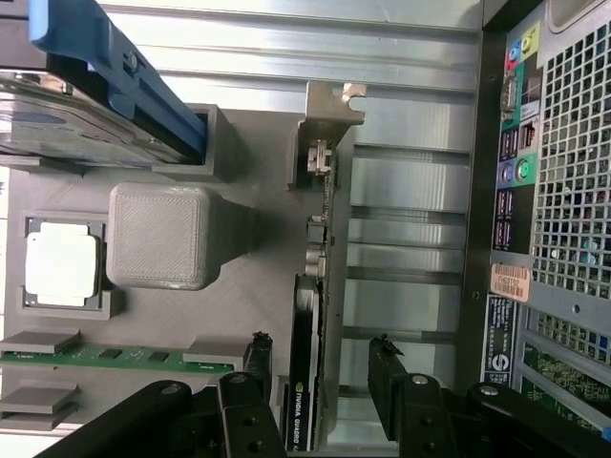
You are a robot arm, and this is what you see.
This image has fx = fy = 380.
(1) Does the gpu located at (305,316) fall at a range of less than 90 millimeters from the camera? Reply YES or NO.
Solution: NO
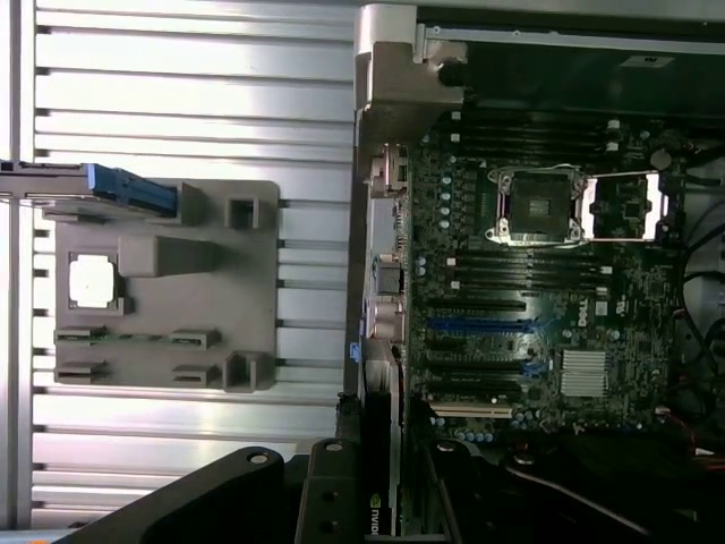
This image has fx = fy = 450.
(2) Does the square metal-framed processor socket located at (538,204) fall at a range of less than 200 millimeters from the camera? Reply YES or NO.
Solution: NO
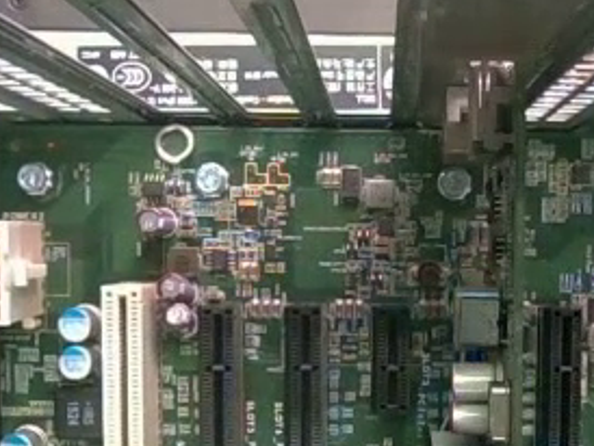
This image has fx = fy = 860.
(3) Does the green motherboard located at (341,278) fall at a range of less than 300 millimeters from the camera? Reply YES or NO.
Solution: YES
